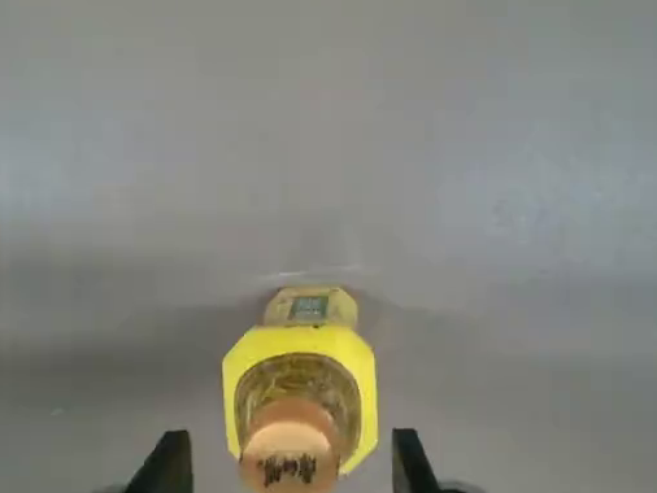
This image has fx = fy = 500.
Query: What distance separates the bottle near (x=297, y=367) from the camera? Round it.
Result: 18 cm
Query: Let me know the depth of the surface at (x=451, y=247). Round it.
Result: 35 cm
Query: I'd like the distance from the camera to the surface at (x=277, y=136). Round it.
Result: 35 cm
